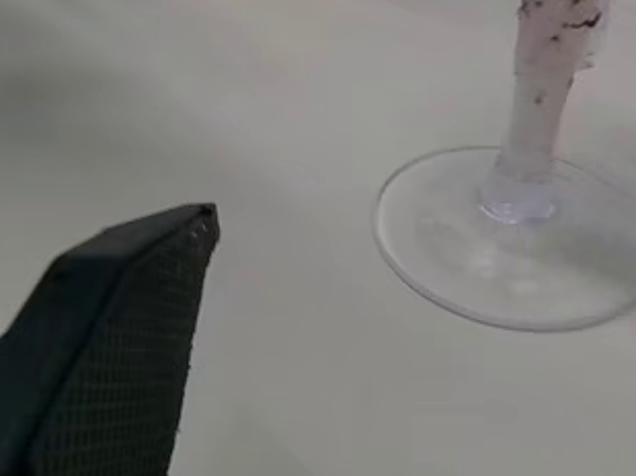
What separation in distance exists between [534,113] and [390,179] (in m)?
0.05

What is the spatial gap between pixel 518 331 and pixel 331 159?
0.07 metres

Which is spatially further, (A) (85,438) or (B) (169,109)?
(B) (169,109)

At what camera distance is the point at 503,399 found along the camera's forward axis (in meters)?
0.16

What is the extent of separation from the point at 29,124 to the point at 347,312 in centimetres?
10.7

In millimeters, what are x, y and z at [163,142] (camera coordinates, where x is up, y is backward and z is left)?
(25, -218, 40)

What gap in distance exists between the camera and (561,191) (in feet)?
0.68

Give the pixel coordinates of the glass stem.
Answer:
[542,60]

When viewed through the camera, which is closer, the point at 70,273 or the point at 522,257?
the point at 70,273

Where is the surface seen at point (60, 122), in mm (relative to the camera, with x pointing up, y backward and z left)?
(32, -224, 69)

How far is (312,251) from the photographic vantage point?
7.41 inches

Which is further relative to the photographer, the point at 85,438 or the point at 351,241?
the point at 351,241

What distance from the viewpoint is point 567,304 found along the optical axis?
0.578ft

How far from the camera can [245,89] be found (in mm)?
241

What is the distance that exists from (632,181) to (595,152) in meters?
0.01

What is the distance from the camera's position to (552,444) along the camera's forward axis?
0.484ft

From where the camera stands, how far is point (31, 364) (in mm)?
68

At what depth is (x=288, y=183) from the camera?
20.7 centimetres
